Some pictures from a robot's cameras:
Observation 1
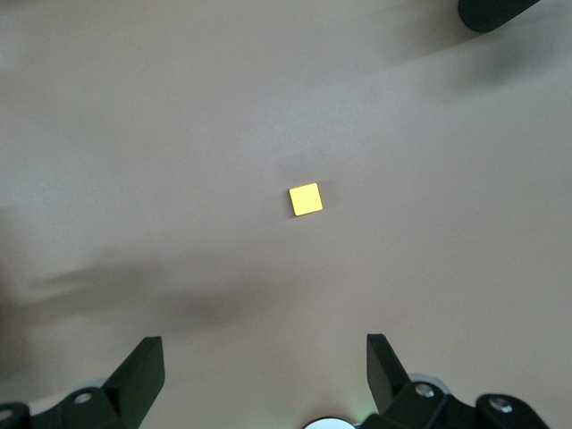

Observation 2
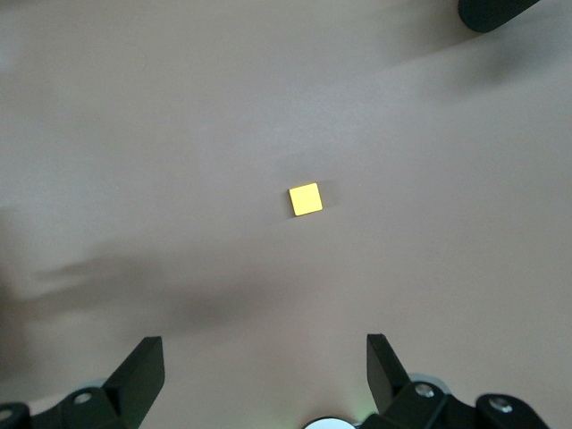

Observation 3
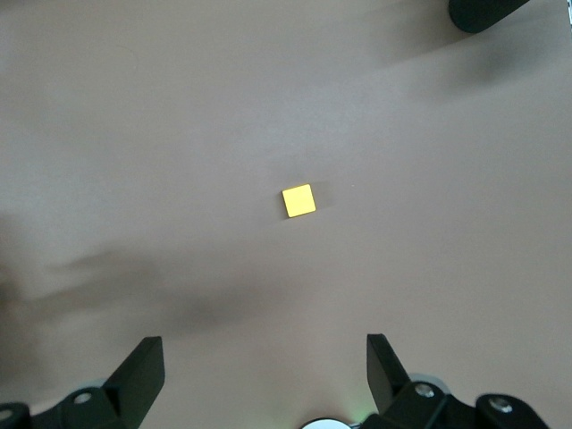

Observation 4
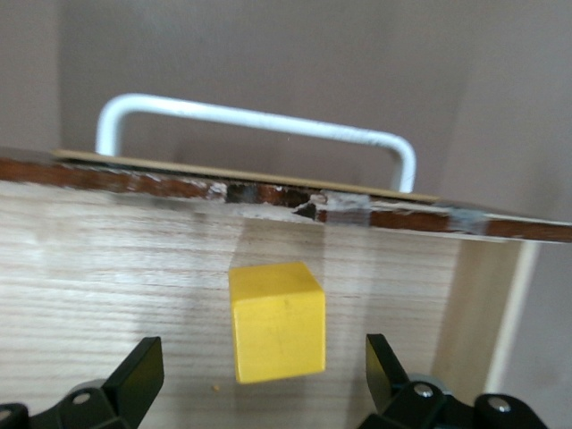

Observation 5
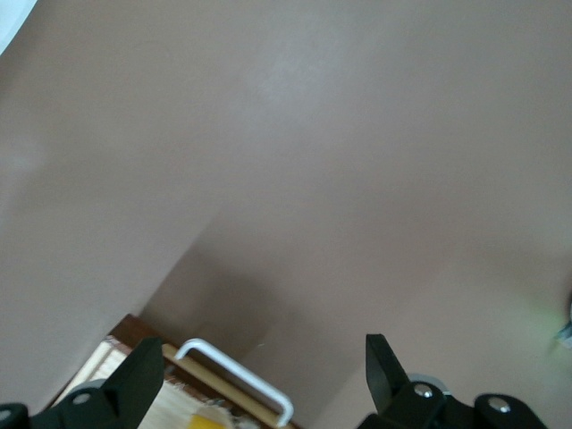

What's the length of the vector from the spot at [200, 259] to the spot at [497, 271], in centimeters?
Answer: 50.6 cm.
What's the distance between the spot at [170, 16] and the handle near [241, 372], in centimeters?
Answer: 50.5 cm.
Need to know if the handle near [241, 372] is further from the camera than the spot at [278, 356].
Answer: No.
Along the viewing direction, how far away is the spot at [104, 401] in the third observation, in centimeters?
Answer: 10.3 cm.
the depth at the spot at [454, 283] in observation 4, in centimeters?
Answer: 24.3 cm.
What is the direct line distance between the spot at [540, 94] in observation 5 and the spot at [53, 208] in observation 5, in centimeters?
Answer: 79.2 cm.
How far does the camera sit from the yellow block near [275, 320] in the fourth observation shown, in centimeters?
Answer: 14.9 cm.
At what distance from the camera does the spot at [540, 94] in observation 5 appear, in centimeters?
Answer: 56.0 cm.
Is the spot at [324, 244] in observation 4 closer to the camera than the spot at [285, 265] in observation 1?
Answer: Yes.
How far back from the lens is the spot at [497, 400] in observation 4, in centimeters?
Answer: 9.6 cm.
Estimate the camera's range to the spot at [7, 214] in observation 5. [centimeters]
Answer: 51.1 cm.
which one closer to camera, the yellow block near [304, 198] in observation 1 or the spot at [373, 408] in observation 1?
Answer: The yellow block near [304, 198] in observation 1.
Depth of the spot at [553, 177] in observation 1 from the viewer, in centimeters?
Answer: 67.4 cm.
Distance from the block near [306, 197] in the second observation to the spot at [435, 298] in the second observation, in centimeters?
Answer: 34.2 cm.
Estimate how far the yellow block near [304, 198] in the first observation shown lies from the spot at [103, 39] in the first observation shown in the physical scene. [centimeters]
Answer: 46.1 cm.
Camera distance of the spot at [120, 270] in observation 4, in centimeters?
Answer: 20.7 cm.
